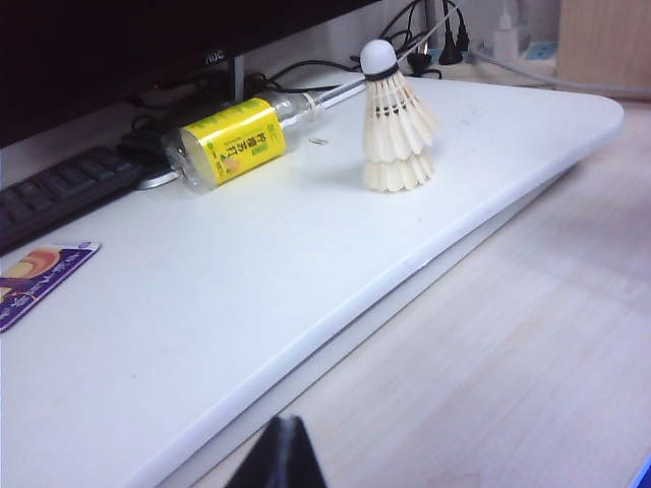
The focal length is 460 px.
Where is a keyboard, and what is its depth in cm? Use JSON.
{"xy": [79, 183], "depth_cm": 46.1}
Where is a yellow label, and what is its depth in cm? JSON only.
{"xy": [240, 137], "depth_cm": 44.5}
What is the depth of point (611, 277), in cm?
33.2
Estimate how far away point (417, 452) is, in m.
0.253
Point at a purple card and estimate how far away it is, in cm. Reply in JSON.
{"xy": [51, 263], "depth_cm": 38.7}
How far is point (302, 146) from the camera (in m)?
0.502
